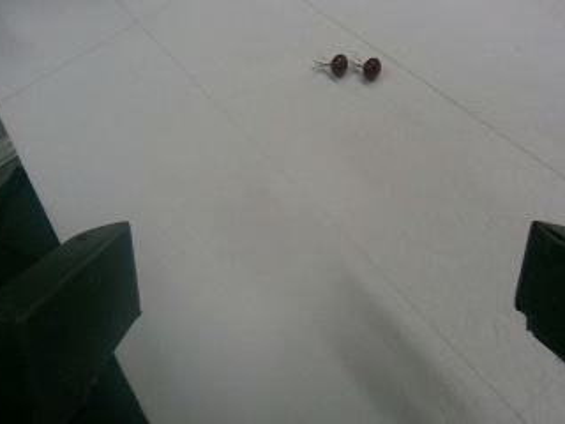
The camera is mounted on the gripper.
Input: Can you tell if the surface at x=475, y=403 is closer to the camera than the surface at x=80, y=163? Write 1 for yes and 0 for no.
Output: 1
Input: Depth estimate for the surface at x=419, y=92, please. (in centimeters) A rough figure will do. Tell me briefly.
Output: 20 cm, roughly.
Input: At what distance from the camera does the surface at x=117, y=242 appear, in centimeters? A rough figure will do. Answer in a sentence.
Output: The surface at x=117, y=242 sits about 8 cm away.
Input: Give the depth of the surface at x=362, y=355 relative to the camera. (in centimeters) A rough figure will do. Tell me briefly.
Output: Around 15 cm.
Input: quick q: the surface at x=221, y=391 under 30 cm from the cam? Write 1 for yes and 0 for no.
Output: 1
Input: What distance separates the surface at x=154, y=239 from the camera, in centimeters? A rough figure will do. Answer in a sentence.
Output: It's roughly 19 cm from the lens.
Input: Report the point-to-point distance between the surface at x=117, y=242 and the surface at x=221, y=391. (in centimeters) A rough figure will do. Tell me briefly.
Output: approx 10 cm
